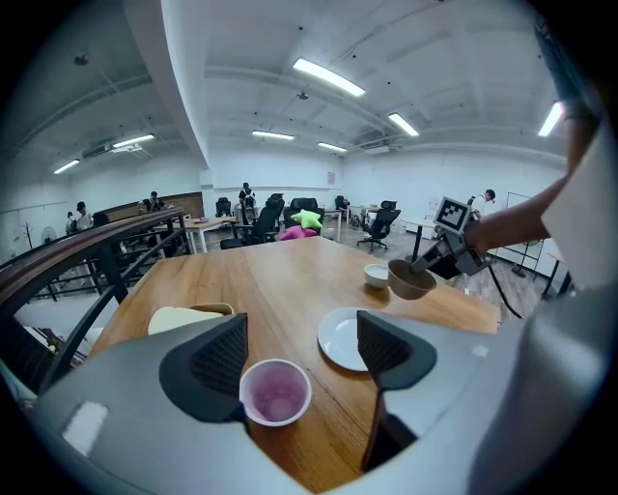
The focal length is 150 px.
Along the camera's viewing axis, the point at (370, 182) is 5.34 m out.
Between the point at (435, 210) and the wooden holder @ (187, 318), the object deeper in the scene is the point at (435, 210).
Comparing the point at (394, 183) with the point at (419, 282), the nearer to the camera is the point at (419, 282).
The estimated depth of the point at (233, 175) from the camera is 4.55 m.
